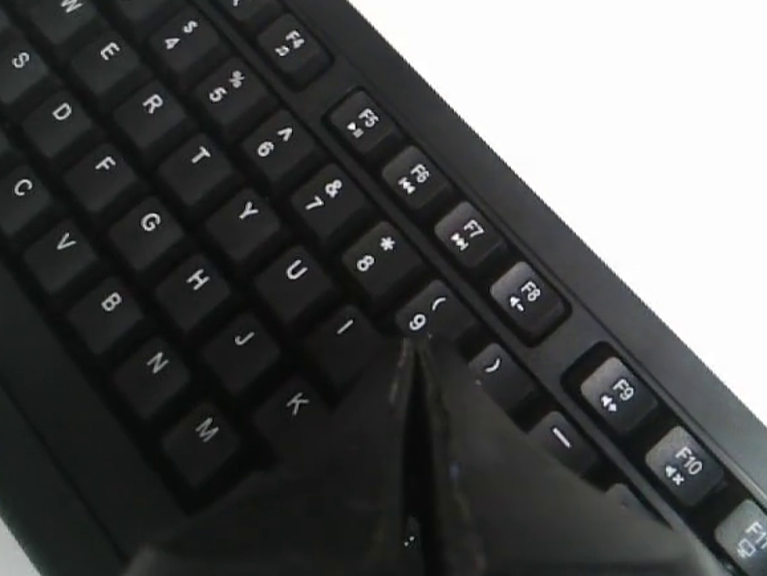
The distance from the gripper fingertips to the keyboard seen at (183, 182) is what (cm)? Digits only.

8.2

